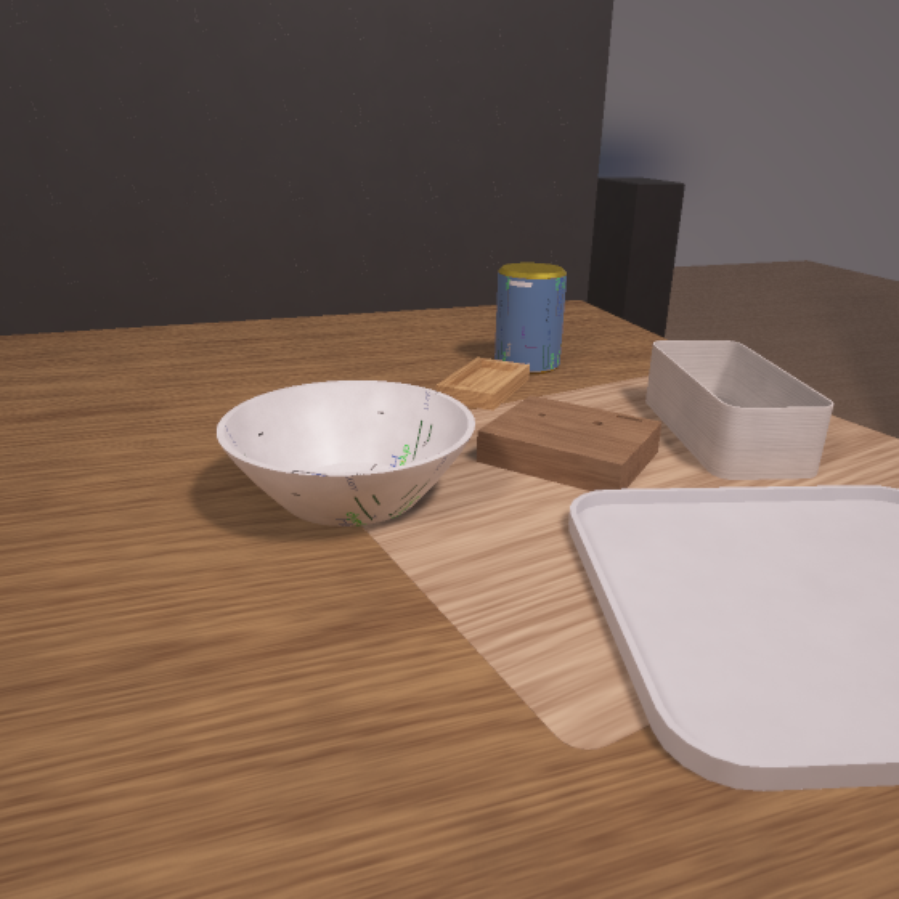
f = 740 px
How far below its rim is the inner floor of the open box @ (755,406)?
58 millimeters
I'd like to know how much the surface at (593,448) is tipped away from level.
1 degree
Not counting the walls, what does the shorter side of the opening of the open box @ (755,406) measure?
85 millimeters
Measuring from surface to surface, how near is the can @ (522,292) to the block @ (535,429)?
143 millimeters
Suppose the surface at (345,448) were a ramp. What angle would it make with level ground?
51 degrees
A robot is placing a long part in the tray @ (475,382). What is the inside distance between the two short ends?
88 millimeters
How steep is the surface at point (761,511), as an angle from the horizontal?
0 degrees
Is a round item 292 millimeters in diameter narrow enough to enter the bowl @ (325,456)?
nope
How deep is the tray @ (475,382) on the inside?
8 millimeters
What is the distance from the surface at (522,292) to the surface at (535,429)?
235 millimeters
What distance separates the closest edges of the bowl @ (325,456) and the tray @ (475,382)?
123 millimeters
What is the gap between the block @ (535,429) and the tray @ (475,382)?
45 millimeters
